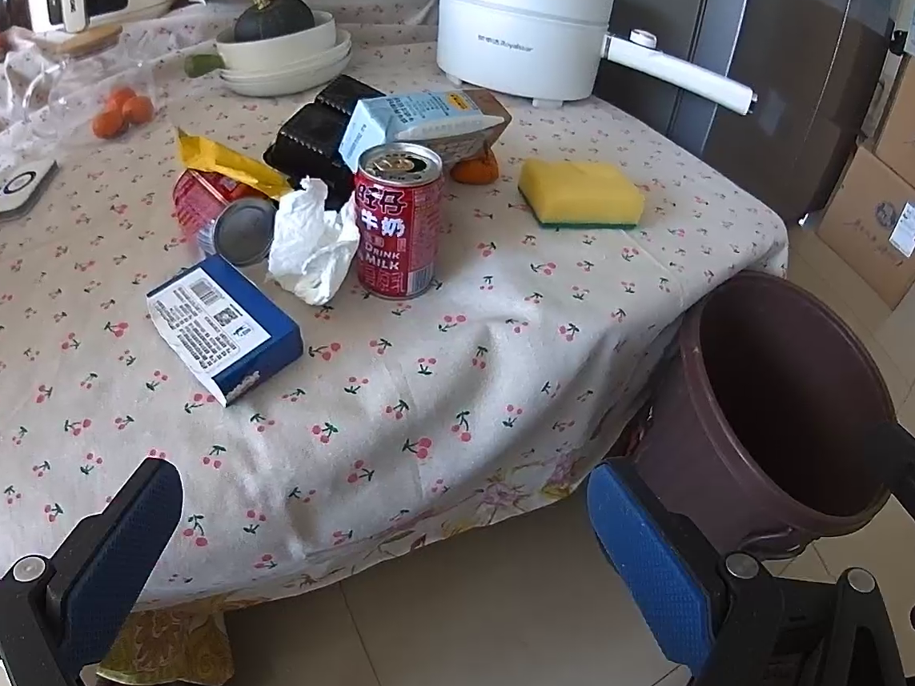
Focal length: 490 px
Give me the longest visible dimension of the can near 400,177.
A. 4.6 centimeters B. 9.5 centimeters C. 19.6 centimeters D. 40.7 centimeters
B. 9.5 centimeters
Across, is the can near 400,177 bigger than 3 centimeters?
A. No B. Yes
B. Yes
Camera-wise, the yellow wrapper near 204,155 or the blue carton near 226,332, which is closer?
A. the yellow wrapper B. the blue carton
B. the blue carton
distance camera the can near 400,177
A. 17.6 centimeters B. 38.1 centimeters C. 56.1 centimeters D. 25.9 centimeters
D. 25.9 centimeters
